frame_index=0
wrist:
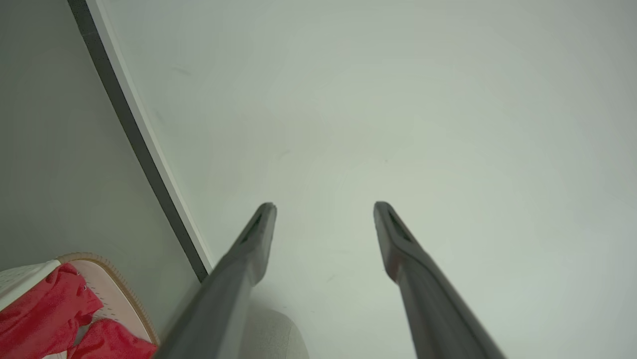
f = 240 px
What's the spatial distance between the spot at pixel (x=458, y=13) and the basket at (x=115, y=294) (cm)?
79.5 centimeters
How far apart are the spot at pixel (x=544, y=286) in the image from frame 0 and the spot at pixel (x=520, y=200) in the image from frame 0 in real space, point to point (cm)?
36.5 centimeters
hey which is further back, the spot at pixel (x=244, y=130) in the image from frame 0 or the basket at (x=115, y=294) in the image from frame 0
the spot at pixel (x=244, y=130) in the image from frame 0
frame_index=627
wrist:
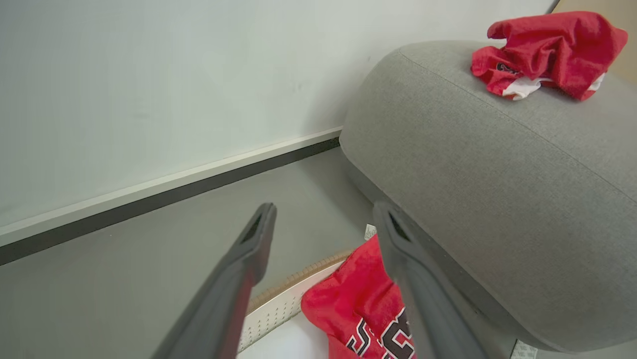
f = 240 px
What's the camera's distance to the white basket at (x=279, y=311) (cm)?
31.6 centimeters
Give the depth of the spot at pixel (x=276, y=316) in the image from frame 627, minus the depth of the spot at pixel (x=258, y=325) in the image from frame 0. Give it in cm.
-33.4 centimeters
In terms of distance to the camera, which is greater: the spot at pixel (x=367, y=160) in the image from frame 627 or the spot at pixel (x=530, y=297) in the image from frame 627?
the spot at pixel (x=367, y=160) in the image from frame 627
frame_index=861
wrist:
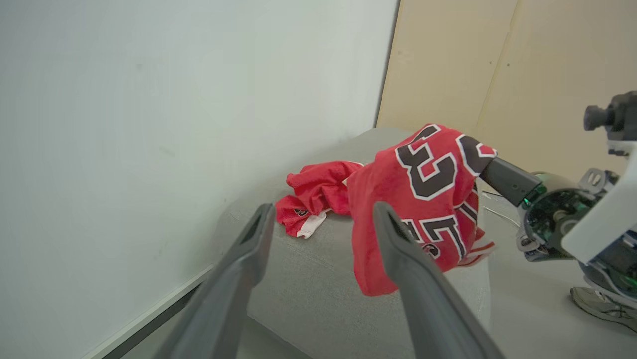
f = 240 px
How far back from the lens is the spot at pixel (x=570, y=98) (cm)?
115.4 centimeters
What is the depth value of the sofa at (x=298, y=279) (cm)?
43.8 centimeters
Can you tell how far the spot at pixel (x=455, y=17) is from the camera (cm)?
124.0 centimeters
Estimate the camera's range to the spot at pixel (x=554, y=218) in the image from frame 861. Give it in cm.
16.6 centimeters
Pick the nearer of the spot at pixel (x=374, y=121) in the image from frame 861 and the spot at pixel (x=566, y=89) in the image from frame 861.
the spot at pixel (x=566, y=89) in the image from frame 861
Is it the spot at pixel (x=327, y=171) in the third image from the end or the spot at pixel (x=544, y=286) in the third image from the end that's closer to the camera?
the spot at pixel (x=327, y=171) in the third image from the end
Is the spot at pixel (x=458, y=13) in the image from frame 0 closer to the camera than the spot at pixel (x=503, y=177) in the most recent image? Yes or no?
no
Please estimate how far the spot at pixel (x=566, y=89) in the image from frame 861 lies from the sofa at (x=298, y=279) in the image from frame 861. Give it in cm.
161.5 centimeters
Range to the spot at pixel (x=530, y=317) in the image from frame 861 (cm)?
73.0 centimeters
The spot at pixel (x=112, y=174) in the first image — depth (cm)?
54.0 centimeters
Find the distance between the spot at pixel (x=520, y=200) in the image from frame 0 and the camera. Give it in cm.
61.4 centimeters
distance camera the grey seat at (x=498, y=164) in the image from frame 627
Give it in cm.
32.7 centimeters
